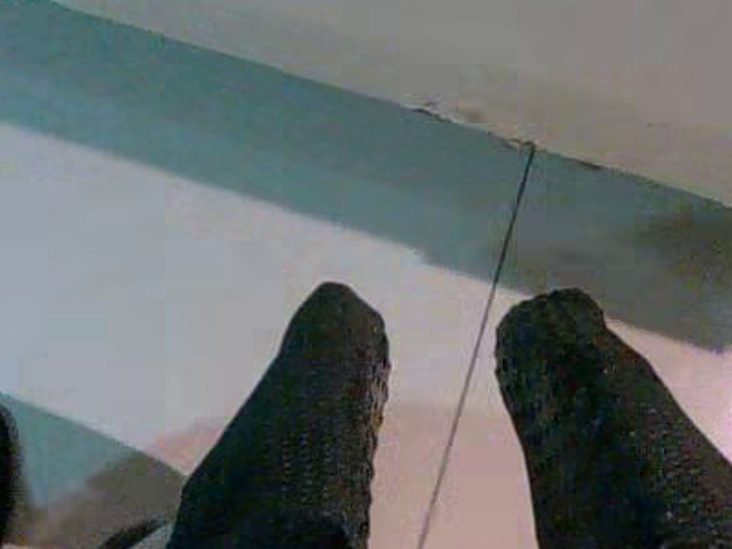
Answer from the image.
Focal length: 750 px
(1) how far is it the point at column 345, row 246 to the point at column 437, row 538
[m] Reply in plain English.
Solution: ~0.253 meters
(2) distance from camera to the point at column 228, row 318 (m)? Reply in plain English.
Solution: The point at column 228, row 318 sits about 0.635 meters away.
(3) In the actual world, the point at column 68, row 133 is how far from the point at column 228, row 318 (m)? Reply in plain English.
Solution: They're about 0.219 meters apart.
